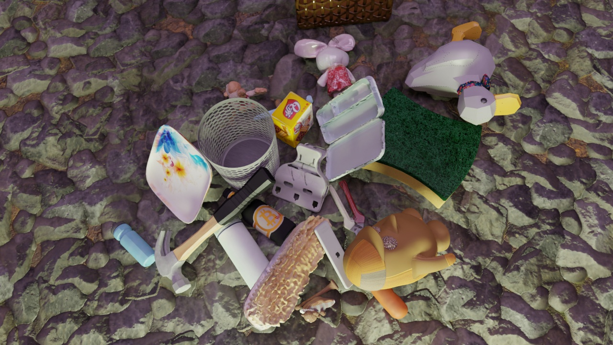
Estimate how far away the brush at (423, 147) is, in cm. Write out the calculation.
Edge pixels: (382, 99), (479, 143)
Physical span parallel to the image plane: about 24.4 cm
Span in the image = sqrt((479 - 382)^2 + (143 - 99)^2) = 107 px
Focal length: about 440 px
Distance = focal length * physical span / span in the image = 440 * 24.4 / 107 = 100.3 cm
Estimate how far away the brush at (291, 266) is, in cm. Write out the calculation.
Edge pixels: (328, 220), (254, 328)
Physical span parallel to the image plane: about 26.4 cm
Span in the image = sqrt((328 - 254)^2 + (328 - 220)^2) = 131 px
Distance = focal length * physical span / span in the image = 440 * 26.4 / 131 = 88.7 cm
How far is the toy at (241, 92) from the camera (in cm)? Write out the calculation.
Edge pixels: (227, 84), (266, 92)
Physical span parallel to the image plane: about 9.9 cm
Span in the image = sqrt((266 - 227)^2 + (92 - 84)^2) = 40 px
Distance = focal length * physical span / span in the image = 440 * 9.9 / 40 = 108.9 cm
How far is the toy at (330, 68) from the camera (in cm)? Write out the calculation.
Edge pixels: (333, 37), (333, 97)
Physical span parallel to the image plane: about 14.8 cm
Span in the image = 97 - 37 = 60 px
Distance = focal length * physical span / span in the image = 440 * 14.8 / 60 = 108.5 cm
